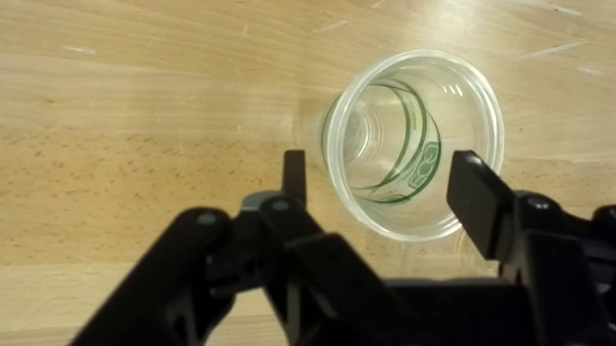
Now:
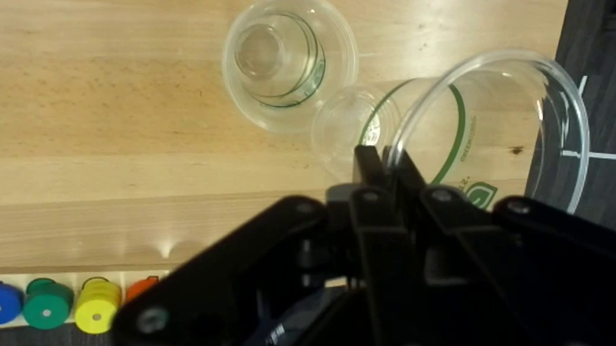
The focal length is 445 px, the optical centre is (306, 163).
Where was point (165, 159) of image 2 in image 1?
hidden
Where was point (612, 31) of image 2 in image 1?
out of view
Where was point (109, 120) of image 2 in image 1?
[141, 215]
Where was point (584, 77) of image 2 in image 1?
hidden
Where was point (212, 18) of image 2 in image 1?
[280, 90]
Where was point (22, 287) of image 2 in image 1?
out of view
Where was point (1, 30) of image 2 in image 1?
[14, 96]
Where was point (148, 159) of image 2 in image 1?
hidden
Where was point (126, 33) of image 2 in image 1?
[175, 105]
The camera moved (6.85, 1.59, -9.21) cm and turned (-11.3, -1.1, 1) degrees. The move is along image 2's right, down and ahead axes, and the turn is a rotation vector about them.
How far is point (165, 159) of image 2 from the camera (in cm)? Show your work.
Match in image 1: hidden, so can't triangulate
Depth by eye ≈ 41.2 cm
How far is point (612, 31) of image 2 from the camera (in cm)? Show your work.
Match in image 1: out of view, so can't triangulate
Depth by eye ≈ 171.5 cm
